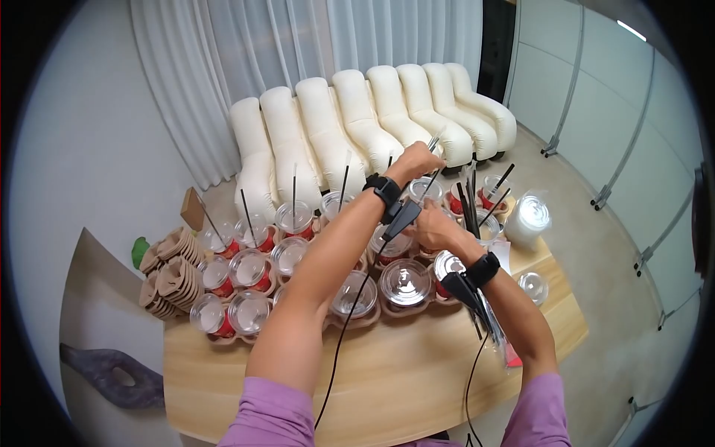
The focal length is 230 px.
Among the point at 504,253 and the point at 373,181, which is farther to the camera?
the point at 504,253

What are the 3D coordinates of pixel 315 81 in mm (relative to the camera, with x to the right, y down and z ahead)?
(-348, -1095, 1545)

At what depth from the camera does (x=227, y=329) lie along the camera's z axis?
41.7cm

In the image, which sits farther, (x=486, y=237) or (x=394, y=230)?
(x=486, y=237)

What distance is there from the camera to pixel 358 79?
5.077 feet

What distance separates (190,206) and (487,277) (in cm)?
189.6

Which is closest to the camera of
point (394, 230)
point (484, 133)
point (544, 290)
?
point (394, 230)

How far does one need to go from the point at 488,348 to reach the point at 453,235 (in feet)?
0.98

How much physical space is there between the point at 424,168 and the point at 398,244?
0.646 feet

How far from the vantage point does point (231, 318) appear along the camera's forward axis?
38.5 cm

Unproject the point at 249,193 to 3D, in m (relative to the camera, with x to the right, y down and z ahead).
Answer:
(-0.653, -0.163, 1.245)

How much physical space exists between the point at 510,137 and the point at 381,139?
122.0 centimetres

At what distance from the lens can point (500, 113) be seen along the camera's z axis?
152.5 centimetres

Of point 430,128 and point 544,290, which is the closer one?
point 544,290

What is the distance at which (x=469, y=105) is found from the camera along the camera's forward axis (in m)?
1.72

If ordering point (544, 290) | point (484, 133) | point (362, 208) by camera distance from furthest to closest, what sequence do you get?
point (484, 133), point (544, 290), point (362, 208)

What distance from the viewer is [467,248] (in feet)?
1.02

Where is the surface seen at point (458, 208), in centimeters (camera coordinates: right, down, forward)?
(26.8, -3.3, 58.6)

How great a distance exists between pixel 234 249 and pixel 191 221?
1262 mm

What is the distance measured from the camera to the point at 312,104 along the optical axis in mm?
1603

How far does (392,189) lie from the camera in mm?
317

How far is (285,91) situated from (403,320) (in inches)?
69.07

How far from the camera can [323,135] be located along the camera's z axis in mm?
1678
